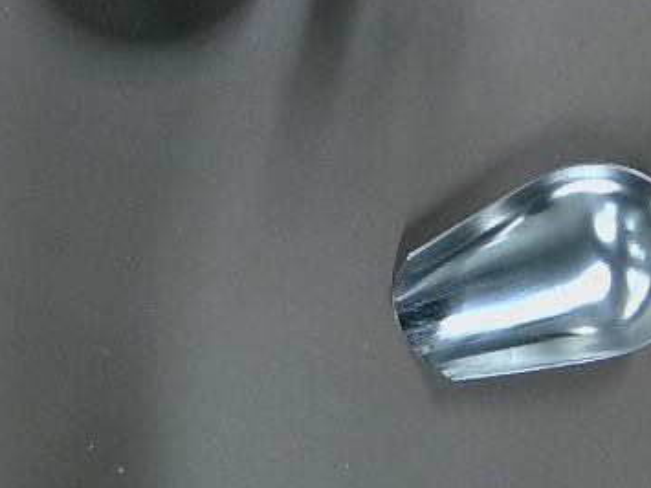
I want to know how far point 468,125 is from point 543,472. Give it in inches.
7.5
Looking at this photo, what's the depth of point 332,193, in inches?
18.0
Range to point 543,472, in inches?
18.5
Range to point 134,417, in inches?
17.4
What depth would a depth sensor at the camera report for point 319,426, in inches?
17.9
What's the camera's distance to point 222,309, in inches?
17.7
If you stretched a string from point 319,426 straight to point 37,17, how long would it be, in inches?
10.4
